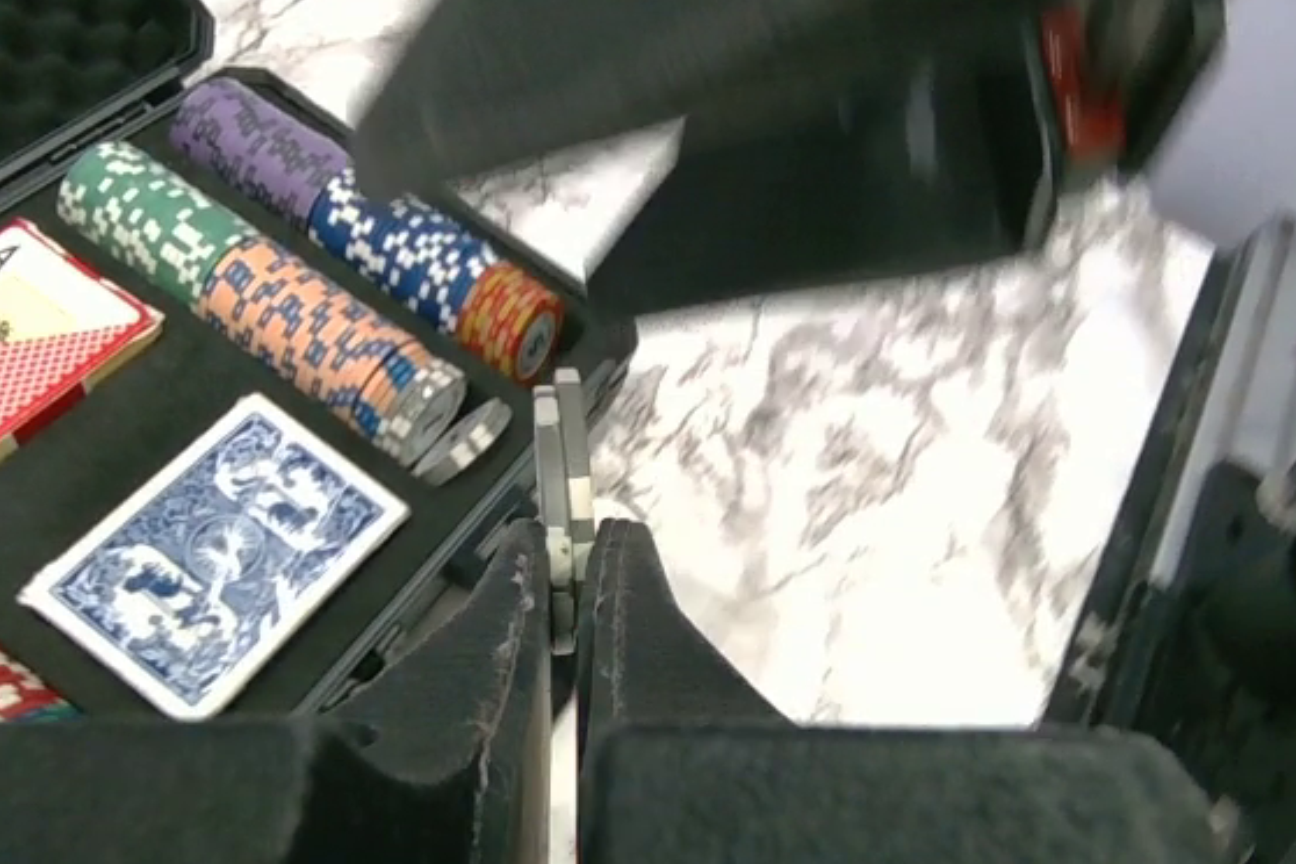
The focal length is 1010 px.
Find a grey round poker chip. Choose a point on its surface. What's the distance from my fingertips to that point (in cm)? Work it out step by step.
Where the fingertips would meet: pixel (584, 545), depth ≈ 14.9 cm
Grey round poker chip: pixel (470, 435), depth ≈ 33.2 cm
Ahead = object depth - fingertip depth = 33.2 - 14.9 = 18.3 cm
Right of the fingertips ≈ -4.7 cm
Down from the fingertips ≈ -1.3 cm
Distance = √(ahead² + right² + down²) = √(18.3² + (-4.7)² + (-1.3)²) = 18.9 cm
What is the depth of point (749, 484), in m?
0.43
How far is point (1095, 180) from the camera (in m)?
0.14
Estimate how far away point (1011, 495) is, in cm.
45.5
